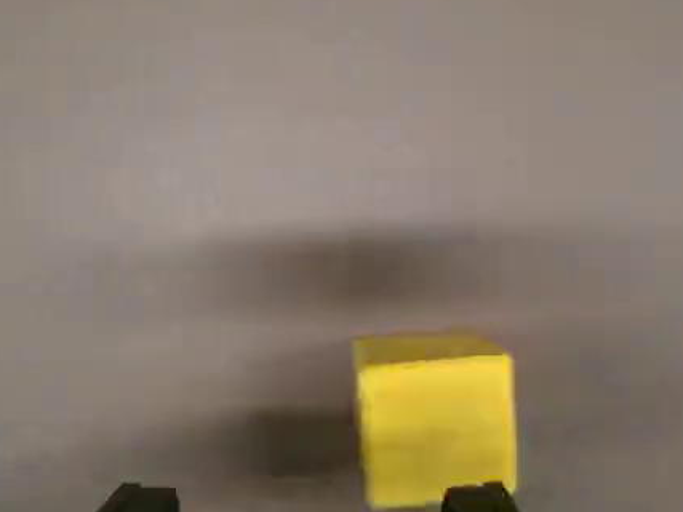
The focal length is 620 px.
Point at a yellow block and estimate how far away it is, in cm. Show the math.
Pixel: (435, 392)
Endpoints: (361, 424), (514, 413)
Size in the image = sqrt((514 - 361)^2 + (424 - 413)^2) = 153 px
Actual size: about 5.0 cm
Distance = focal length * actual size / size in the image = 620 * 5.0 / 153 = 20.3 cm
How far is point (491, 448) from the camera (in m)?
0.203
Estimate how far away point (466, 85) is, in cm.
23.7
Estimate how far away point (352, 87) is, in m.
0.235
